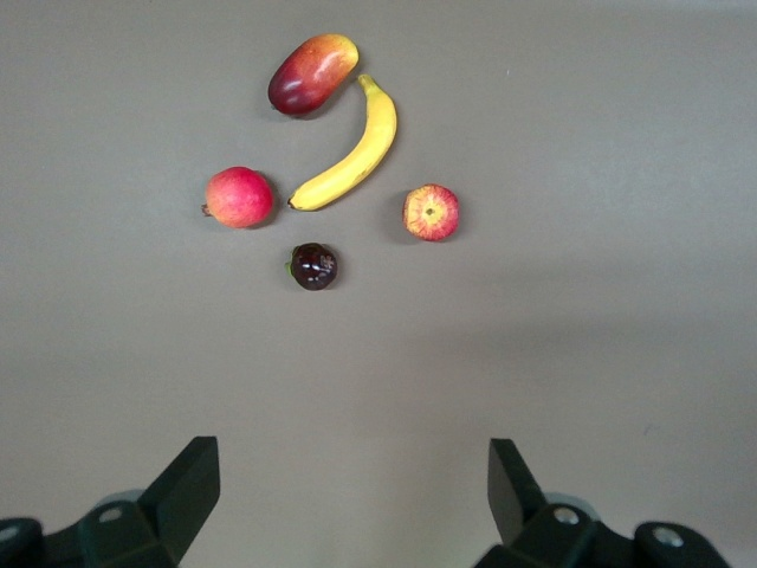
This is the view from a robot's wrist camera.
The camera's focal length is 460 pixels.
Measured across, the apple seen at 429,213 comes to 2.6 in.
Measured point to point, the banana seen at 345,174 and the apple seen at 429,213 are 4.6 in apart.
